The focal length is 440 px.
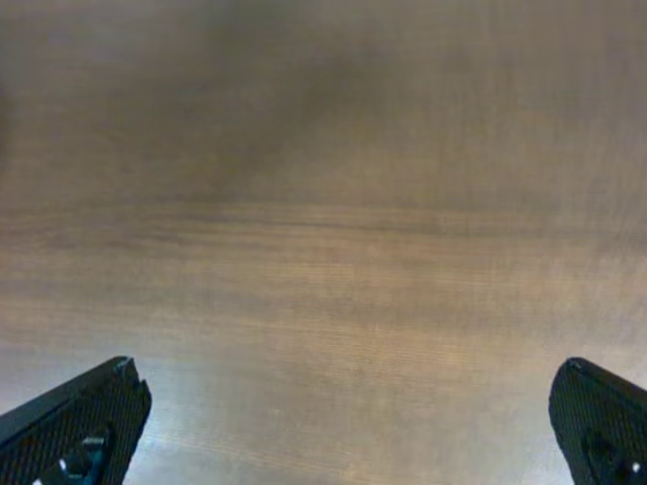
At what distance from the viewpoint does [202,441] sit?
36.8 centimetres

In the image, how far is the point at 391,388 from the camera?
32.7 cm

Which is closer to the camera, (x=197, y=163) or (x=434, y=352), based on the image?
(x=434, y=352)

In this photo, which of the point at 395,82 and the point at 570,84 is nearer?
the point at 570,84

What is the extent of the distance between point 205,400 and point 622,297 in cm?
33.0

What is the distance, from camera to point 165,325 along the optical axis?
15.64 inches

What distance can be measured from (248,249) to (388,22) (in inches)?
9.15

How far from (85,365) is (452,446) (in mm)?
334

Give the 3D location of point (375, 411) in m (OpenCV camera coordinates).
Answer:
(0.039, 0.127, 0.328)

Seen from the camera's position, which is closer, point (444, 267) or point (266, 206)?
point (444, 267)

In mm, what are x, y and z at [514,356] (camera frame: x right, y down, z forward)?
(136, 81, 303)

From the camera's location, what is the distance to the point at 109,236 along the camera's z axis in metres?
0.43

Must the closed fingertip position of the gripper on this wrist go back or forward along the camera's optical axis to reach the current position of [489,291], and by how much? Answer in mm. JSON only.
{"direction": "forward", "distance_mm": 220}

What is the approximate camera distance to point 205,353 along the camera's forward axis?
14.97 inches

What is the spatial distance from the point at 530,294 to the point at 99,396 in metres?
0.29

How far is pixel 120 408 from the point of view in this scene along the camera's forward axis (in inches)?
3.49

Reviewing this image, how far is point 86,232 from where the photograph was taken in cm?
44.2

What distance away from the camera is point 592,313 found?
0.29 meters

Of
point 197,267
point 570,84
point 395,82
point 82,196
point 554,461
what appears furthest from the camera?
point 82,196

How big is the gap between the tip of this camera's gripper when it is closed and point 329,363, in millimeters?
257

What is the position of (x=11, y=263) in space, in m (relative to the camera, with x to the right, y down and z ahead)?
(-0.323, 0.022, 0.467)

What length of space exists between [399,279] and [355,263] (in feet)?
0.12

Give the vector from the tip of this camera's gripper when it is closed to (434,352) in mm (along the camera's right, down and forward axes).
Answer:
(78, 47, 226)

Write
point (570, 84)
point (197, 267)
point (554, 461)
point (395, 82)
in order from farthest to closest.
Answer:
1. point (197, 267)
2. point (395, 82)
3. point (570, 84)
4. point (554, 461)

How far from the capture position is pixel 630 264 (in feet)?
0.95

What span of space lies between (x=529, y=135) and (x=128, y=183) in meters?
0.36

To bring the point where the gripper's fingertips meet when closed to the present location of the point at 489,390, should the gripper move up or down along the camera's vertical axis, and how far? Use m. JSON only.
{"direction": "down", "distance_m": 0.071}
